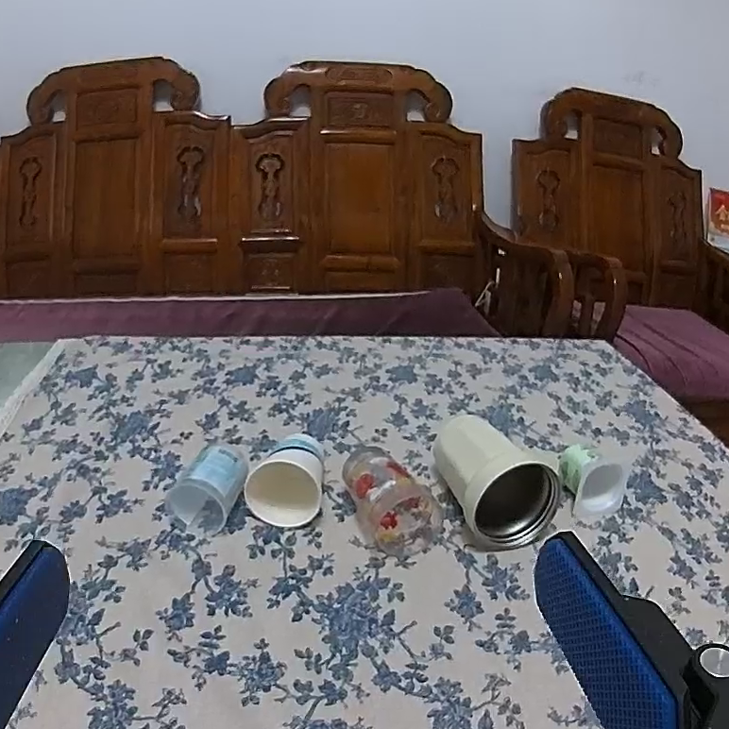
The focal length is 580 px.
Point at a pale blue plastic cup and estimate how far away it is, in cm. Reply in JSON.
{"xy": [207, 485], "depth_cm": 50.2}
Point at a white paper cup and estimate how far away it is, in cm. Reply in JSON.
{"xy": [284, 493], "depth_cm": 52.7}
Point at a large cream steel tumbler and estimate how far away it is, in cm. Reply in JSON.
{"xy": [497, 495], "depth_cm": 51.9}
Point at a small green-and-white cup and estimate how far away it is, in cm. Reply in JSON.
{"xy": [591, 481], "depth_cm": 53.1}
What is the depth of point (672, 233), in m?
1.551
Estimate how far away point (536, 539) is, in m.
0.509
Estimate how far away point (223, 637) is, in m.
0.410
